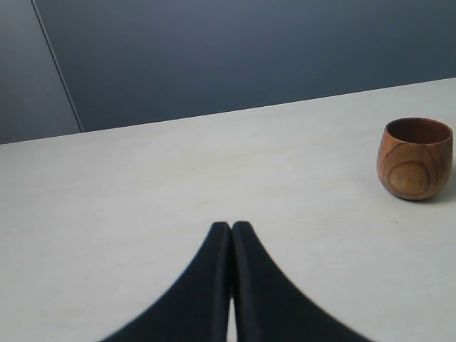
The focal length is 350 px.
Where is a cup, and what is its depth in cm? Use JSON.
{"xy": [415, 158], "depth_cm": 36.4}
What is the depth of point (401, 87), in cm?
69.3
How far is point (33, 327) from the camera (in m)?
0.314
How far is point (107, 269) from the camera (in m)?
0.364
